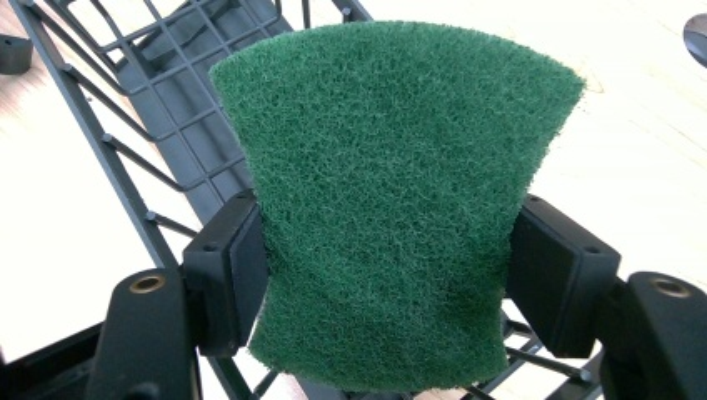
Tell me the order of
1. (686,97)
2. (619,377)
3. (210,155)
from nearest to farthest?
(619,377) < (210,155) < (686,97)

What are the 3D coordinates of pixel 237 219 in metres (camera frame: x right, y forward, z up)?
(-0.025, 0.079, -0.004)

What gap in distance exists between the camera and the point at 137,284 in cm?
6.5

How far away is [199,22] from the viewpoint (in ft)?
0.638

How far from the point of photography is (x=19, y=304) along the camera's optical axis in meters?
0.184

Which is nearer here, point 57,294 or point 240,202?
point 240,202

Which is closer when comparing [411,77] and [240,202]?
[411,77]

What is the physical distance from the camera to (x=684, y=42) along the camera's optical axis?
0.812ft

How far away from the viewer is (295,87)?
0.071 meters

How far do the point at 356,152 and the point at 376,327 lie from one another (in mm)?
41

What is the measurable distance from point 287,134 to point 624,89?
25.5 centimetres

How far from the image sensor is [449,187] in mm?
74

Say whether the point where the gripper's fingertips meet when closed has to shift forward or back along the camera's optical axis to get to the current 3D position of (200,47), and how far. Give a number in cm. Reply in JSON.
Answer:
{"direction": "forward", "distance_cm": 8.3}

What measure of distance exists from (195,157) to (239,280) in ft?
0.331

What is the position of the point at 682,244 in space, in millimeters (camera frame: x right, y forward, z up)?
(191, 209, -26)

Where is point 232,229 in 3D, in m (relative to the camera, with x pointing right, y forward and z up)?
(-0.025, 0.074, -0.006)

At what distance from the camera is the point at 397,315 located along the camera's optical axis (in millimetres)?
83

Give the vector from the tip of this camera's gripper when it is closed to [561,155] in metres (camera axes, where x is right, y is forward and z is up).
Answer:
(0.118, 0.107, 0.033)

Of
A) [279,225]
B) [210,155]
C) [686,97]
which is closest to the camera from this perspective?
[279,225]

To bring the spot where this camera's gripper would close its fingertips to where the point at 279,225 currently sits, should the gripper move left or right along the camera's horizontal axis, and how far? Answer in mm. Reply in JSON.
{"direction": "left", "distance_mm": 26}

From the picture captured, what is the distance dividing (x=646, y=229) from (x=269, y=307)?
0.743ft

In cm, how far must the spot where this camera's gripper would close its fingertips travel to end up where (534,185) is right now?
14.2

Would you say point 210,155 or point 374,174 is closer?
point 374,174

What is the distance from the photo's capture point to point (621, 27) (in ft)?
0.810

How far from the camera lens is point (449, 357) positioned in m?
0.087

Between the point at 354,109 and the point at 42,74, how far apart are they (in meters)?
0.244

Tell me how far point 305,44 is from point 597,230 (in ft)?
0.691
